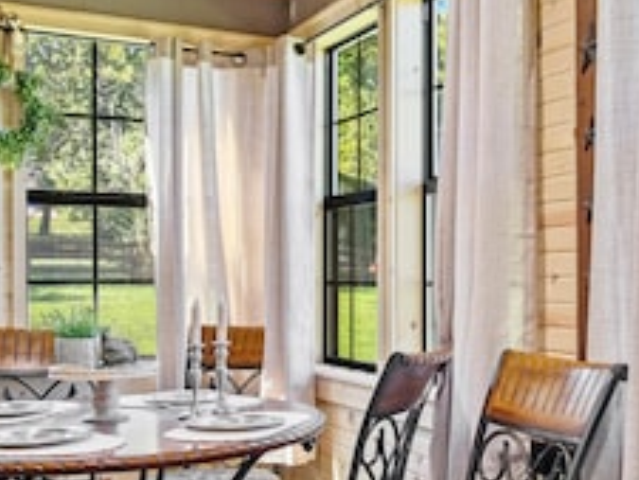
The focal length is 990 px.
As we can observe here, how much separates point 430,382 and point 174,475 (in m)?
1.49

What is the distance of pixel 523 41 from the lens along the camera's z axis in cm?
274

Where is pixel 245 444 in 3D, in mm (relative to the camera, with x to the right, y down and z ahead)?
(-187, 548, 2714)

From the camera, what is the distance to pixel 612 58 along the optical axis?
2.22 meters

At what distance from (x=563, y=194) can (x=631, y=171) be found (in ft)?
1.63

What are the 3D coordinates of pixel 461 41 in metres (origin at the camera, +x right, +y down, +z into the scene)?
(0.41, -0.57, 2.88)

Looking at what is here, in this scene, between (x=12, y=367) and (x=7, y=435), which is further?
(x=12, y=367)

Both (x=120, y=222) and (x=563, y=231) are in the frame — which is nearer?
(x=563, y=231)

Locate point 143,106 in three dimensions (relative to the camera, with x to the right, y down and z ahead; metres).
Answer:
(-0.74, -0.58, 4.70)

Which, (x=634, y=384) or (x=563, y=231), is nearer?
(x=634, y=384)

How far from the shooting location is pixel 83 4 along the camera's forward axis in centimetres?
447

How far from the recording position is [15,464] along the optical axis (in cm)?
256

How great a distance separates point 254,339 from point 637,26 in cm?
253

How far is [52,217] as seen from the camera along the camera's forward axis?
457 centimetres

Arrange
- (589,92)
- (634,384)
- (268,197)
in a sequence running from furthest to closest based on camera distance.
(268,197)
(589,92)
(634,384)

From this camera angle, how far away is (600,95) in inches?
88.5

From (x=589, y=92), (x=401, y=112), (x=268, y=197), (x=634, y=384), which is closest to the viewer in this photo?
(x=634, y=384)

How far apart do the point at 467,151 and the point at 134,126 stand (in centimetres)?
224

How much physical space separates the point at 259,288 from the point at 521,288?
78.9 inches

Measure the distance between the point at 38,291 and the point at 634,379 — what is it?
3.10 meters

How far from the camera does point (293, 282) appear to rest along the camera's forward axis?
4.23 m

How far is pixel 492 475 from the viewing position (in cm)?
257

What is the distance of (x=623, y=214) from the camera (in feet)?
7.06
